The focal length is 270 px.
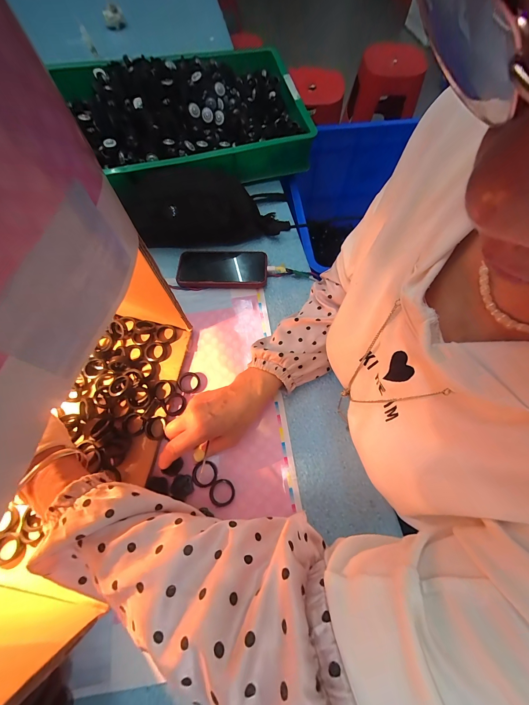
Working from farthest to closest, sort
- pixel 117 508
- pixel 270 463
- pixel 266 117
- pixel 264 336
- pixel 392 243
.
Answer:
pixel 266 117 → pixel 264 336 → pixel 270 463 → pixel 392 243 → pixel 117 508

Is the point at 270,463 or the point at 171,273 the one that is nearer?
the point at 270,463

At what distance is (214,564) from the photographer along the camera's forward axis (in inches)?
7.44

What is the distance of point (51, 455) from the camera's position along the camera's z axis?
0.25 m

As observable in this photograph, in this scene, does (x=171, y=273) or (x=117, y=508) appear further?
(x=171, y=273)

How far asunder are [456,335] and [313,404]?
0.26 meters

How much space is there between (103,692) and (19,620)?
5.07 inches

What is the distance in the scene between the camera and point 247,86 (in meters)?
0.63

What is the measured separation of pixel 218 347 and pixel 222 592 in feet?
1.06

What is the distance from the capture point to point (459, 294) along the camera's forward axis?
0.601 ft

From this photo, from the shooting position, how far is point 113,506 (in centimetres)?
21.7

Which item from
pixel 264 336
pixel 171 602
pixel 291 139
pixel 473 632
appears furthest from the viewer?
pixel 291 139

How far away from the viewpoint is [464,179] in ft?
0.65

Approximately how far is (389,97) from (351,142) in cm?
100.8

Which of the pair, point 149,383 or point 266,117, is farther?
point 266,117

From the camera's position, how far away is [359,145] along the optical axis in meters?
0.76

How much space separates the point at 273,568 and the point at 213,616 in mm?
44

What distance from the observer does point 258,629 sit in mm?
154

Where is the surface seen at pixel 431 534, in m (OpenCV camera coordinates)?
(0.104, 0.113, 0.167)

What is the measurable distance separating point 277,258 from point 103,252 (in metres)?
0.38

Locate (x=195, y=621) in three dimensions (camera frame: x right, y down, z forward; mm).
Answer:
(-42, 165, 165)

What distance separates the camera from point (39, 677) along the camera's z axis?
0.22 metres

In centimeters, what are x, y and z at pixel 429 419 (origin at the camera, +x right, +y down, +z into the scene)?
(12.2, 4.9, 19.8)
